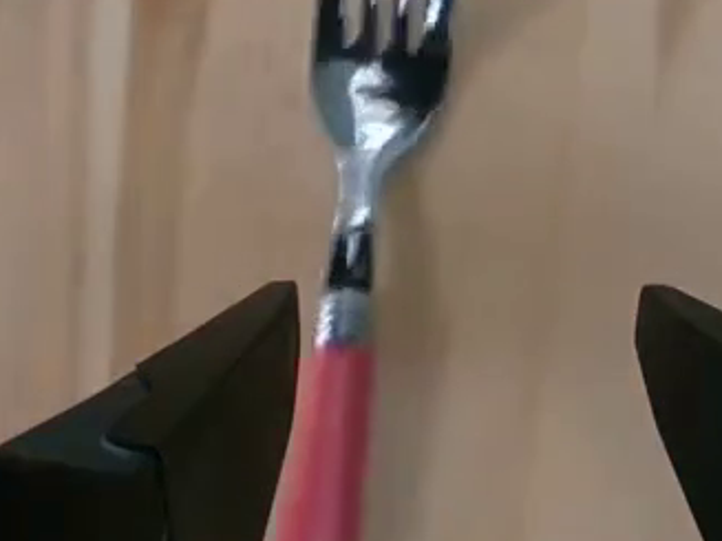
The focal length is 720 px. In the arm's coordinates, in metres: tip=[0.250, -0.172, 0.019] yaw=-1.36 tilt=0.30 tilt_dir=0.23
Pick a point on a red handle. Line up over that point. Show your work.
Red handle: pixel (321, 513)
Spot straight below the gripper: (474, 280)
Gap right in the image: about -0.031 m
Gap up in the image: about -0.044 m
Image right, in the arm's axes = (cos(yaw), sin(yaw)) = (cos(-1.36), sin(-1.36)) = (0.209, -0.978)
Image up, in the arm's axes = (-sin(yaw), cos(yaw)) = (0.978, 0.209)
Move = gap right * image right + gap up * image up = -0.031 * (0.209, -0.978) + (-0.044) * (0.978, 0.209) = (-0.050, 0.021) m
New position = tip + move = (0.250, -0.172) + (-0.050, 0.021) = (0.200, -0.151) m
Length of the move = sqrt((-0.050)^2 + 0.021^2) = 0.054 m
Lined up before the move (within 0.02 m)? 0.054 >= 0.02, so no
